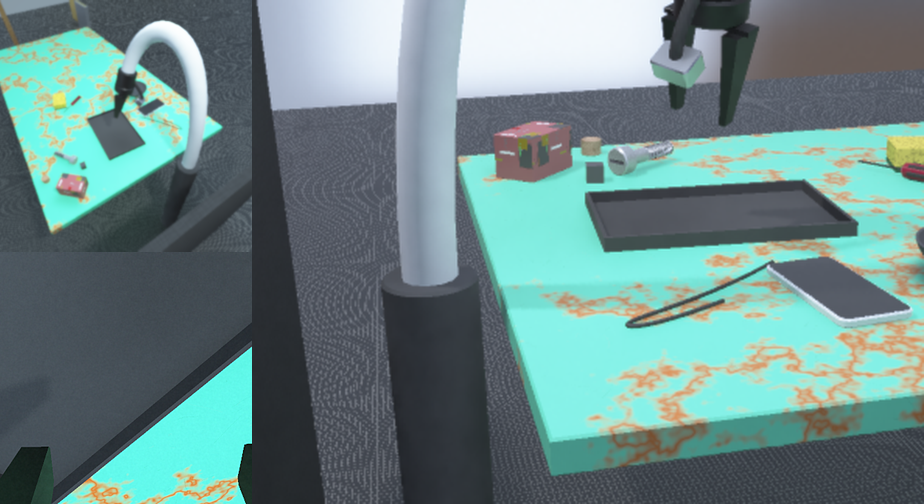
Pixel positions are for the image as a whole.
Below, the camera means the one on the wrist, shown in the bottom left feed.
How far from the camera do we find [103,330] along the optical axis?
20.8 cm

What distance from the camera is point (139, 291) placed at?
198mm

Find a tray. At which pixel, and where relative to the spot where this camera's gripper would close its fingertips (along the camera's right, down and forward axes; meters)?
(71, 349), offset (-0.039, -0.042, 0.112)

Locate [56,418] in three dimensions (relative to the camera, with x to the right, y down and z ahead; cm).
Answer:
(-4.9, 2.9, 24.2)

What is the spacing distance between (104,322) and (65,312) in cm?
2.4

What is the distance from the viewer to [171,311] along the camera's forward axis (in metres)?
0.212

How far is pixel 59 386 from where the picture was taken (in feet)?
0.739

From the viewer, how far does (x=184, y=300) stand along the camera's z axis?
0.687ft

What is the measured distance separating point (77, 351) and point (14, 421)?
0.227 feet

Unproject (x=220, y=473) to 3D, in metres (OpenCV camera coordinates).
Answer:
(0.095, 0.095, 0.345)

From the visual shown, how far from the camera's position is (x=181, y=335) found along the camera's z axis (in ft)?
0.738

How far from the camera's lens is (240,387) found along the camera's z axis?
27.5cm

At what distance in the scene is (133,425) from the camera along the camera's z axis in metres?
0.260
